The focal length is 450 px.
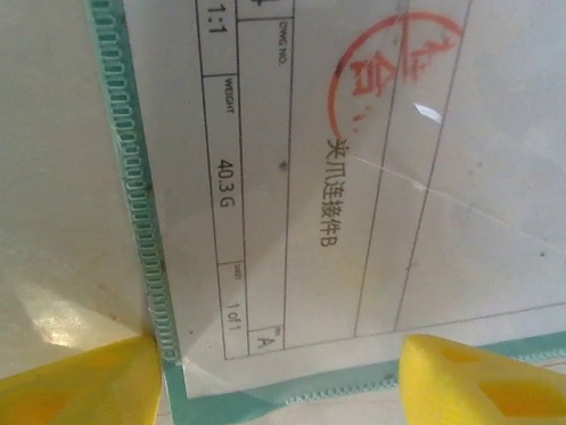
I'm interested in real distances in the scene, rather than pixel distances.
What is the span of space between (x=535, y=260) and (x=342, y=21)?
76mm

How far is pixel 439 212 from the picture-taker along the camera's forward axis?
89mm

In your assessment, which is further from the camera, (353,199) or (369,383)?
(369,383)

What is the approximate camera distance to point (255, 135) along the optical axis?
2.75 inches

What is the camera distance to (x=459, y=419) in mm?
68

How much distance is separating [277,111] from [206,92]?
11 mm

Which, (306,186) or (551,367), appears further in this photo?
(551,367)

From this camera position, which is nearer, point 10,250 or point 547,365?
point 10,250

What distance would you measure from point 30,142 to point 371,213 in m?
0.058

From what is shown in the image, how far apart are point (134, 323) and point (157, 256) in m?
0.017

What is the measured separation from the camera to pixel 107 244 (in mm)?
75

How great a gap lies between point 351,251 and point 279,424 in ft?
0.206

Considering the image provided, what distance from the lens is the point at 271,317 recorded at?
95 mm

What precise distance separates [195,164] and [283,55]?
0.022 m

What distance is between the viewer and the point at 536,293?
11.3cm

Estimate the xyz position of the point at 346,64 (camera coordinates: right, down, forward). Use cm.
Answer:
(1.0, -2.2, 6.7)

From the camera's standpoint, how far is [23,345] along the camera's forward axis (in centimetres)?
8.4

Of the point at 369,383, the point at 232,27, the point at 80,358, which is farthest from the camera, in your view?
the point at 369,383

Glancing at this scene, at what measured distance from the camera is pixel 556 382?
0.071m

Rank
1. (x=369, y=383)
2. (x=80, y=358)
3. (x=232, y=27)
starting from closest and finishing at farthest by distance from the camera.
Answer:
(x=232, y=27) < (x=80, y=358) < (x=369, y=383)

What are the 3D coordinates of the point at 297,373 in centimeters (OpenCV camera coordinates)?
(0.3, 3.8, 10.7)

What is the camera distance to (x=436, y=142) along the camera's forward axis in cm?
7.9

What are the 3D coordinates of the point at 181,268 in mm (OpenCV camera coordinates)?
(-19, 10, 82)
